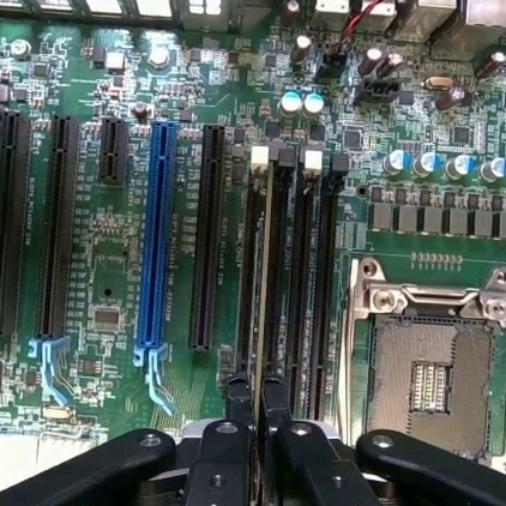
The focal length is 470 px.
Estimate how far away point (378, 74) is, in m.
0.20
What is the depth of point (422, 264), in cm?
19.4
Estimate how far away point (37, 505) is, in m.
0.08
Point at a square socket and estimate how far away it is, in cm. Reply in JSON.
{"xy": [432, 374], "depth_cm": 19.2}
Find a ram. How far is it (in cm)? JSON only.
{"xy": [257, 278], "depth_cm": 19.2}
